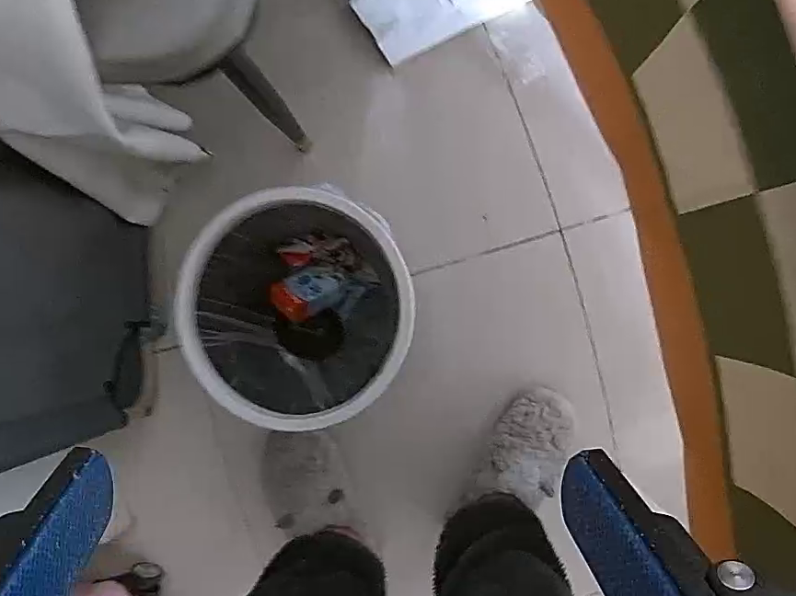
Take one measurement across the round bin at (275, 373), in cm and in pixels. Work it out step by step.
Real span ≈ 24.0 cm
Edge pixels: (255, 193), (332, 424)
Apparent span = sqrt((332 - 255)^2 + (424 - 193)^2) = 243 px
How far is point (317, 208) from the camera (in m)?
0.563
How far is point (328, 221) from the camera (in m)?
0.612
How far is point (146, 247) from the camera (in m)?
0.838
